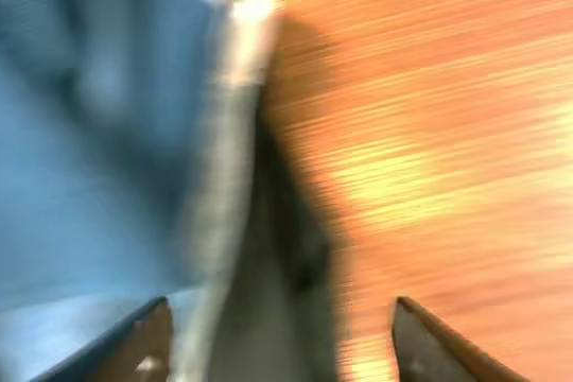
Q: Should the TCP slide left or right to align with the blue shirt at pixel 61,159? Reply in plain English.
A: With the gripper as reference, the blue shirt at pixel 61,159 sits to the left.
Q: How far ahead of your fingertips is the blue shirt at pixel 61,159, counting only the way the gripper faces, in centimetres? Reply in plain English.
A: Only counting the approach direction, the blue shirt at pixel 61,159 is forward of the fingertip plane by 7.5 cm.
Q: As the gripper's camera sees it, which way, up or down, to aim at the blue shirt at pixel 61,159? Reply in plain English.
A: Aiming the end effector at the blue shirt at pixel 61,159 requires, in the camera image, a move up.
